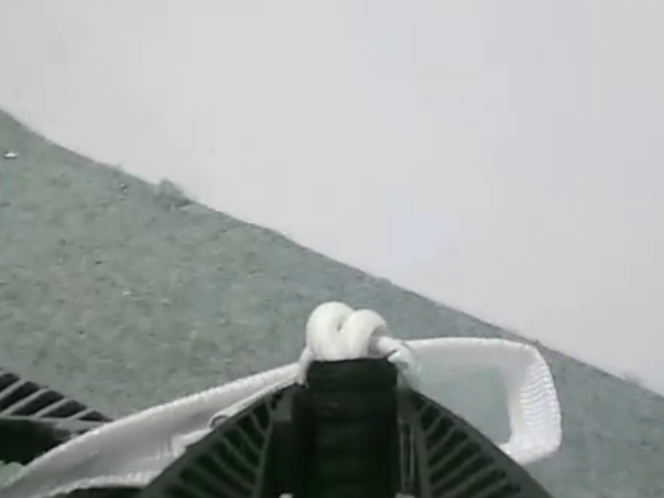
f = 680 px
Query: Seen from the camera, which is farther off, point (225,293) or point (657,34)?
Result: Point (225,293).
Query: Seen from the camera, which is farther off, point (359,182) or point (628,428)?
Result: Point (359,182).
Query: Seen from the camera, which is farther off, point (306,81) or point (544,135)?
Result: Point (306,81).
